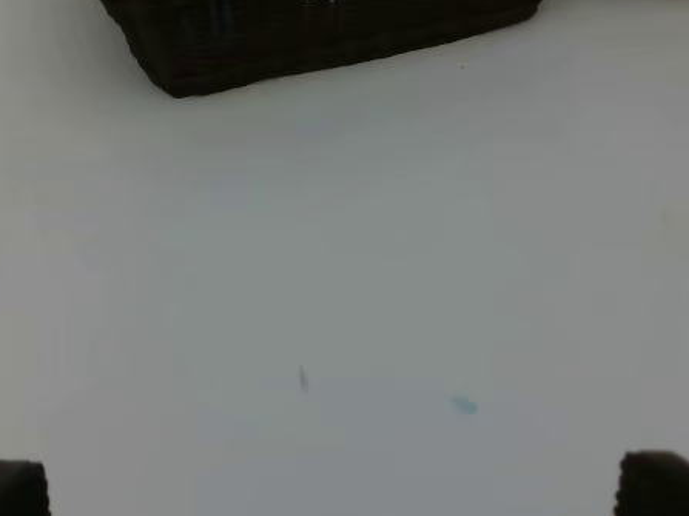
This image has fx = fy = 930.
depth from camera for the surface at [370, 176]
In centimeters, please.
48.1

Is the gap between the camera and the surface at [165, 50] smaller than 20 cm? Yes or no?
no

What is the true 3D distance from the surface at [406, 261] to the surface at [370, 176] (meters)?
0.059

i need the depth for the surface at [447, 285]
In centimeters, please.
43.4

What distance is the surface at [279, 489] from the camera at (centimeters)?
36.7

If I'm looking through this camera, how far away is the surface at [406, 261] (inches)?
17.5

